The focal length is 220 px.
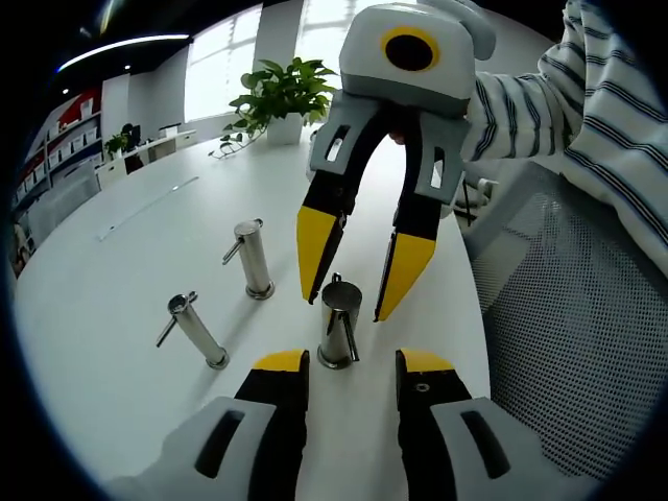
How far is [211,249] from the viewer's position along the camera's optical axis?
21.9 cm

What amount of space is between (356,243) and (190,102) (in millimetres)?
4262

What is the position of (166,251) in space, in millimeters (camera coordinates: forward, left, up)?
(207, 228, 5)

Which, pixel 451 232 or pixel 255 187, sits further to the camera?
pixel 255 187

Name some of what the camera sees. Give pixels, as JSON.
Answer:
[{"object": "mesh chair", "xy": [585, 343]}]

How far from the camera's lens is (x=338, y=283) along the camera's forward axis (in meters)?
0.11

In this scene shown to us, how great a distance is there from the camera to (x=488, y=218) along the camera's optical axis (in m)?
0.27

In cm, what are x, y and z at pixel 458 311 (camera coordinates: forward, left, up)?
(18.5, -10.4, -5.3)

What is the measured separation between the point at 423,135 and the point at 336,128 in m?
0.05

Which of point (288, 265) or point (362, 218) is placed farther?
point (362, 218)

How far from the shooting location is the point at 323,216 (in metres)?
0.11

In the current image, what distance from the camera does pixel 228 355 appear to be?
0.425 feet

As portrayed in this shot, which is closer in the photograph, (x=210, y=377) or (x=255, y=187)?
(x=210, y=377)

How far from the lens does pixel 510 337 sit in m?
0.19

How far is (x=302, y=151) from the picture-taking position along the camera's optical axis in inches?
25.27

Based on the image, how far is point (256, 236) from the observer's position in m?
0.15

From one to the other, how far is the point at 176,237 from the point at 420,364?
30.8cm

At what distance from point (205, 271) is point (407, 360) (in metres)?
0.20
